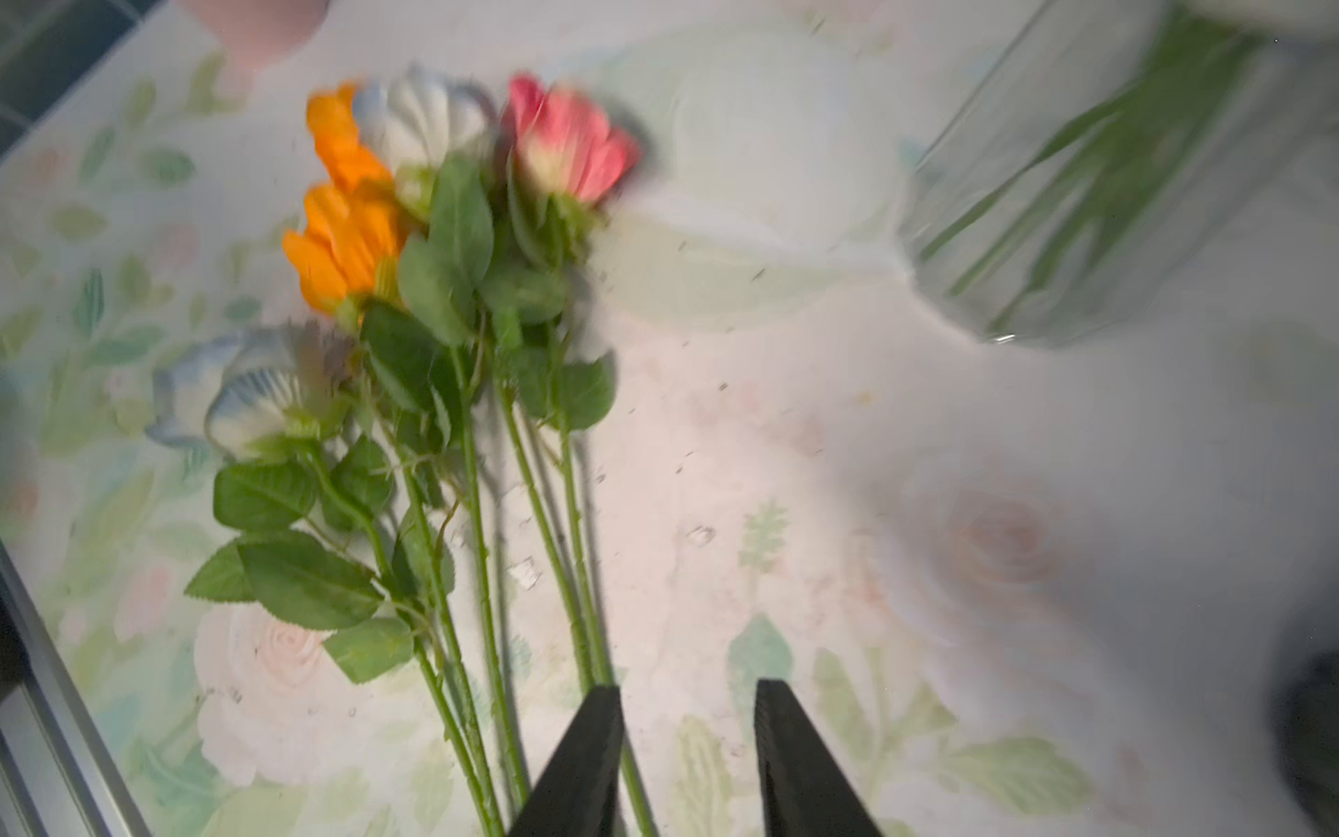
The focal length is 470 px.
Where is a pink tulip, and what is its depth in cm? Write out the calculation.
Position in the image: (574, 155)
Opposite edges: (525, 174), (591, 101)
Size in the image = √((591 - 525)² + (174 - 101)²) = 98 px
Real size ≈ 4.6 cm
Depth = focal length × real size / size in the image = 470 × 4.6 / 98 = 22.1 cm
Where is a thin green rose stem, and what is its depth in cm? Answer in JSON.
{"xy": [504, 722], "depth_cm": 23.2}
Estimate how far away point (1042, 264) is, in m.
0.186
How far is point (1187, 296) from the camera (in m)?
0.235
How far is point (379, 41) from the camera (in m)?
0.332
